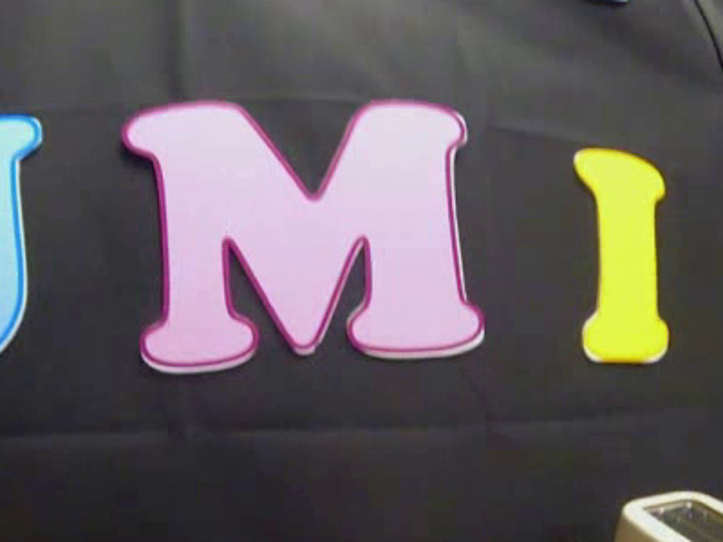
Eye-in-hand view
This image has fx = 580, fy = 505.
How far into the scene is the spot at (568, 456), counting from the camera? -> Approx. 24.9 in.
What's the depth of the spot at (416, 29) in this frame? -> Approx. 24.4 in.
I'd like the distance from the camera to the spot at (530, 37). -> Approx. 26.0 in.
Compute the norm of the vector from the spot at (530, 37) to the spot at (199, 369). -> Approx. 24.2 in.
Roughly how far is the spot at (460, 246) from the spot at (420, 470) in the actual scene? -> Approx. 10.8 in.
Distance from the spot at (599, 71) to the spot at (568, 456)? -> Approx. 22.2 in.
